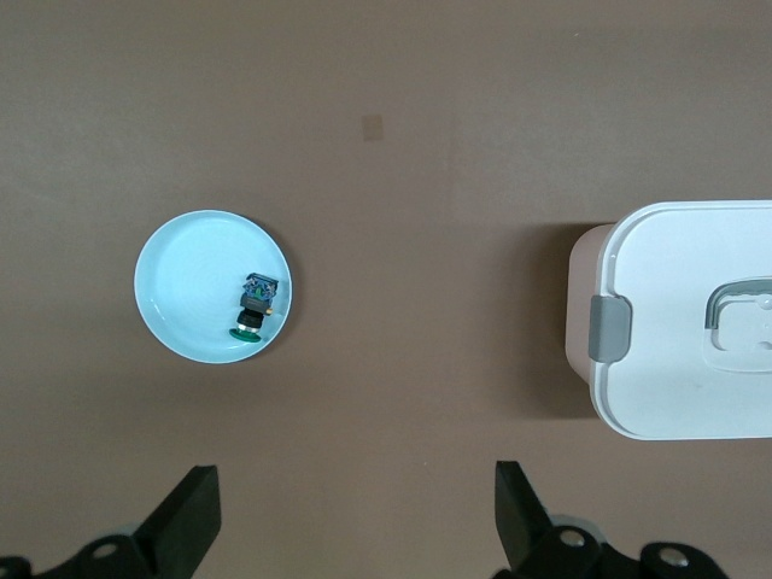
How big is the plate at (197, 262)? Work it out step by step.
Physical size: about 18.6 cm
Opposite edges: (134, 287), (291, 287)
Size in pixels = 291 - 134 = 157 px
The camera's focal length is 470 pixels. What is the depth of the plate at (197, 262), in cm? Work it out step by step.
Depth = focal length * physical size / size in pixels = 470 * 18.6 / 157 = 55.7 cm
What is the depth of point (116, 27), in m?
0.52
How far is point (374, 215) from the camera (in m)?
0.57
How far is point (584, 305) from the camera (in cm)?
48.9
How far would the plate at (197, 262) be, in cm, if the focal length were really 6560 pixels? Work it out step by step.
Depth = focal length * physical size / size in pixels = 6560 * 18.6 / 157 = 777.2 cm
